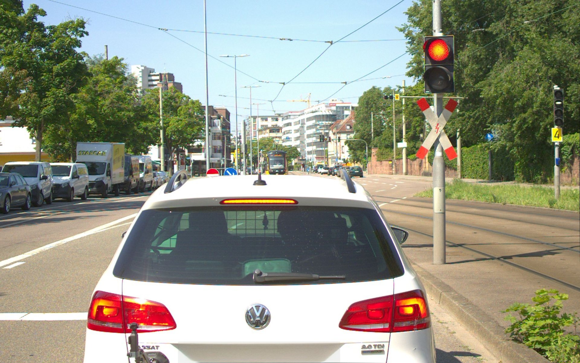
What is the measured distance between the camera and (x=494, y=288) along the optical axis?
11259 millimetres

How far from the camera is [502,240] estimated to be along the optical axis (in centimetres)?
1792

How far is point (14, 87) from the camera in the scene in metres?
46.8

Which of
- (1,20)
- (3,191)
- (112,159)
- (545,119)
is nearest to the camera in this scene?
(1,20)

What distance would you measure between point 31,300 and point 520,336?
5926 millimetres

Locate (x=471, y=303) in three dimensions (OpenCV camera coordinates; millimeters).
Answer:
(1789, 1221, 10110)

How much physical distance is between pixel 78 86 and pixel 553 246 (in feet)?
141

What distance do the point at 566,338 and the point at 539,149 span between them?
4807 cm

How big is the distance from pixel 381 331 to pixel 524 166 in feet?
190

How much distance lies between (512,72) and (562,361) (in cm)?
4685

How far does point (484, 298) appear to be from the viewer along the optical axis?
34.4ft

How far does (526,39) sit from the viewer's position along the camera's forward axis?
56317mm

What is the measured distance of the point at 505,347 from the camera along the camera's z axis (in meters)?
8.07

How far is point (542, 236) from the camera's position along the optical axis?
62.5 feet

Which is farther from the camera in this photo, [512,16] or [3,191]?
[512,16]

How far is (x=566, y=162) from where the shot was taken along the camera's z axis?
53041 millimetres

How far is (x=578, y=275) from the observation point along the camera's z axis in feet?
40.7

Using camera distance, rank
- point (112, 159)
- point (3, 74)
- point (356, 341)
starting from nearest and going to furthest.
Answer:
point (356, 341), point (3, 74), point (112, 159)

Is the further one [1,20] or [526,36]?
[526,36]

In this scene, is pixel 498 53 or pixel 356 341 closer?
pixel 356 341

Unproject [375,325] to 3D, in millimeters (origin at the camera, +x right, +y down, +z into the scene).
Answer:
(409, 692, 4870)

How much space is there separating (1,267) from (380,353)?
12.0m

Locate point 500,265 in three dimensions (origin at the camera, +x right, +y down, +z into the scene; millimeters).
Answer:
(2821, 1149, 13746)
